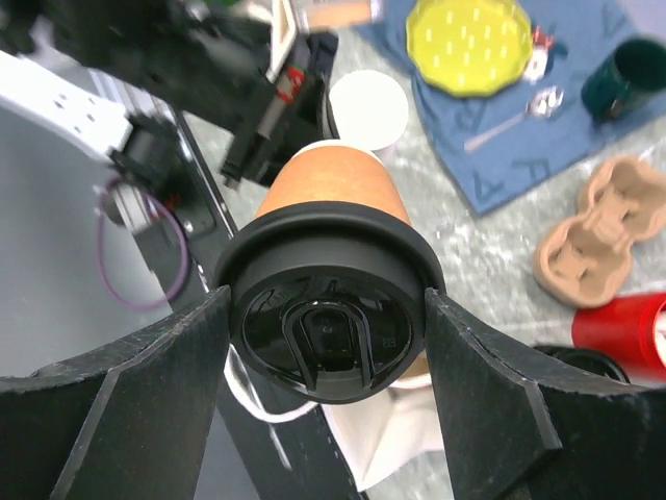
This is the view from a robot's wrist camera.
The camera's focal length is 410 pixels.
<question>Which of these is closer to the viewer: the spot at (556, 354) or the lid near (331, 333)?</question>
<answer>The lid near (331, 333)</answer>
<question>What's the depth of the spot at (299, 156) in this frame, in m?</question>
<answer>Approx. 0.199m</answer>
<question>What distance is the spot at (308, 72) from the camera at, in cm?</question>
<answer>Approx. 21.6cm</answer>
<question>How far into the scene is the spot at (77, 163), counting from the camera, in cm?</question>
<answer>Approx. 61.5cm</answer>
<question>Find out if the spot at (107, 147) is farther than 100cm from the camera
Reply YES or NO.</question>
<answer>NO</answer>
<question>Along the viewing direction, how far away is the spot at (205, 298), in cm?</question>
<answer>Approx. 13.0cm</answer>
